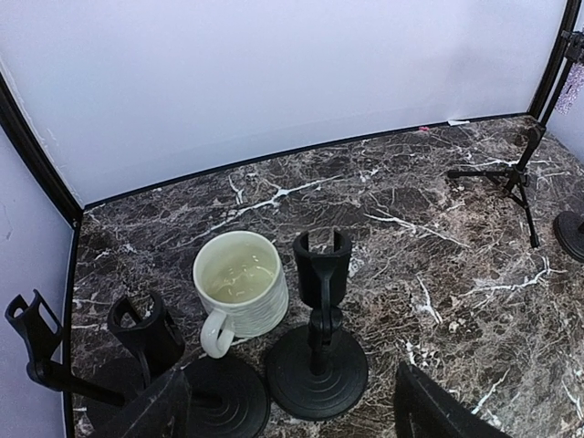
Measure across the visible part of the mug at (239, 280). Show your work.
True span ≈ 12.0 cm
Edge pixels: (234, 231), (246, 337)
Span in the image = √((246 − 234)² + (337 − 231)²) = 107 px
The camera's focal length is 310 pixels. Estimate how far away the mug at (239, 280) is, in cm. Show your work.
Depth = focal length × true span ÷ span in the image = 310 × 12.0 ÷ 107 = 34.8 cm
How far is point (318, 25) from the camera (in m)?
0.414
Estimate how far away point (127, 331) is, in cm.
16.2
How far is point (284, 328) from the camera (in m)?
0.353
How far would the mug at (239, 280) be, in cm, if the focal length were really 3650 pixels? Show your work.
Depth = focal length × true span ÷ span in the image = 3650 × 12.0 ÷ 107 = 409.3 cm
